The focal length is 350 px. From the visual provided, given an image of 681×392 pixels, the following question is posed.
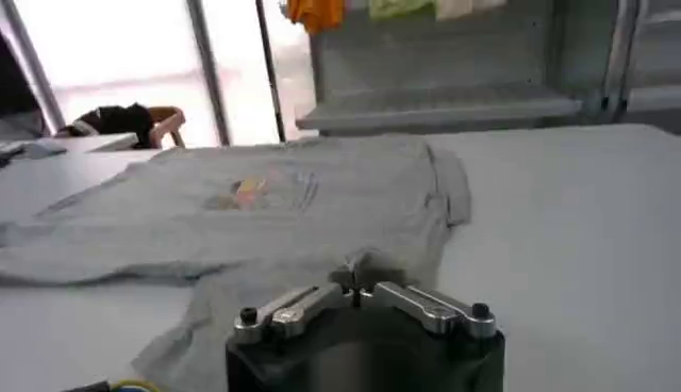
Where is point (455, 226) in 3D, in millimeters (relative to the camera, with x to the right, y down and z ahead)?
(108, 24, 334)

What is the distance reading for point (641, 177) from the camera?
1.240 feet

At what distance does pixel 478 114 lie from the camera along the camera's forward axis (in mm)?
1097

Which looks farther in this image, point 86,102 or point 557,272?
point 86,102

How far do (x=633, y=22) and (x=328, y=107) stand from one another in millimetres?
947

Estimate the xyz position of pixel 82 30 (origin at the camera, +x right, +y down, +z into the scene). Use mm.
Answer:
(-1515, -988, 1991)

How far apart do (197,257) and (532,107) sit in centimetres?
108.9

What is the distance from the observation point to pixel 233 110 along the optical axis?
1968 millimetres

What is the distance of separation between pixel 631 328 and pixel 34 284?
47.4 centimetres

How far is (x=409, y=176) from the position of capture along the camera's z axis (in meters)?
0.452

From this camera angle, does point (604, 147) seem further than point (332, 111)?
No

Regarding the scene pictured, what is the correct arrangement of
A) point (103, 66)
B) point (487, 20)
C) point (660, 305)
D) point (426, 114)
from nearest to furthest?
point (660, 305)
point (426, 114)
point (487, 20)
point (103, 66)

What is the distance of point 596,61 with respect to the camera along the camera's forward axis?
120.7 cm

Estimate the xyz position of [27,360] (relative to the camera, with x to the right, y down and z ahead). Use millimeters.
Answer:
(-215, 109, 234)

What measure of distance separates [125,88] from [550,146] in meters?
2.352

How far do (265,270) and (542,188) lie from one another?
1.016ft

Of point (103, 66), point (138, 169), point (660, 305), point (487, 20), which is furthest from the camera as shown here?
point (103, 66)

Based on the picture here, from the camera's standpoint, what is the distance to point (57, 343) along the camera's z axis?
245 mm

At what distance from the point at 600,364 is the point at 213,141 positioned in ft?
7.117

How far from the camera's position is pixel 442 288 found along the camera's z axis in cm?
25.8

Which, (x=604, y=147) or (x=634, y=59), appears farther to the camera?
(x=634, y=59)

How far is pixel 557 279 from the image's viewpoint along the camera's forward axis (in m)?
0.249

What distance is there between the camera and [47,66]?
2148 mm
